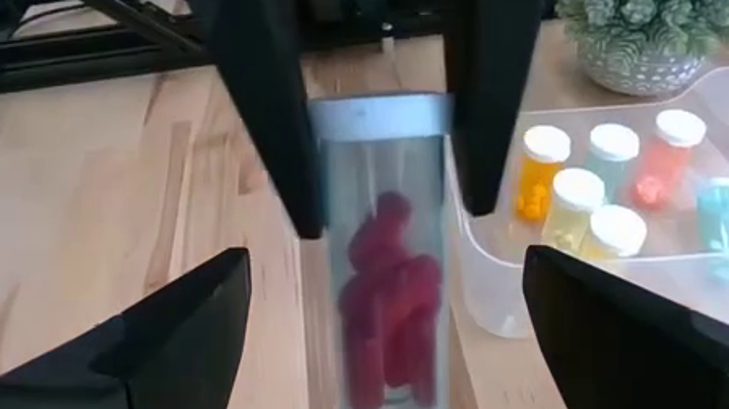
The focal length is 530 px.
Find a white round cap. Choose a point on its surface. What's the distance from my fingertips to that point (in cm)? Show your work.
Where the fingertips would meet: at (395, 265), depth ≈ 10.9 cm
White round cap: at (612, 137), depth ≈ 30.4 cm
Forward = object depth − fingertip depth = 30.4 − 10.9 = 19.5 cm
Right of the fingertips ≈ 14.5 cm
Down from the fingertips ≈ -4.1 cm
Distance = √(forward² + right² + down²) = √(19.5² + 14.5² + (-4.1)²) = 24.6 cm
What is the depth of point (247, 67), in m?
0.08
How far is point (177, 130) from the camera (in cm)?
44.3
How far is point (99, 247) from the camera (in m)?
0.36
